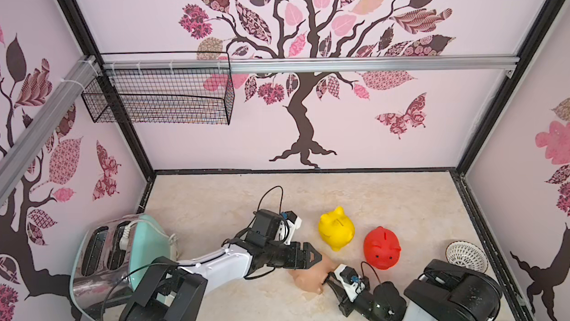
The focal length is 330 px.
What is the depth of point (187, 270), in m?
0.518
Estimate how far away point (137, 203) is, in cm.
120.1
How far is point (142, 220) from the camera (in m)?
0.862
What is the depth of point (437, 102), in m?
1.097
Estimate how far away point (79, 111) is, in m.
0.852
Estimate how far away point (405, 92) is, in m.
1.051
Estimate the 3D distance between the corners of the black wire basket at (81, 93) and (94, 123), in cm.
7.9
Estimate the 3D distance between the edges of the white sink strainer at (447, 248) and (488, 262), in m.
0.112
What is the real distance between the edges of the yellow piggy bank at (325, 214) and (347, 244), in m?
0.109
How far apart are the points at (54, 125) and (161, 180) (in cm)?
50.2
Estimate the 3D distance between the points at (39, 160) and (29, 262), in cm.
22.4
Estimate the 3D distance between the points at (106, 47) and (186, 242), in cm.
60.3
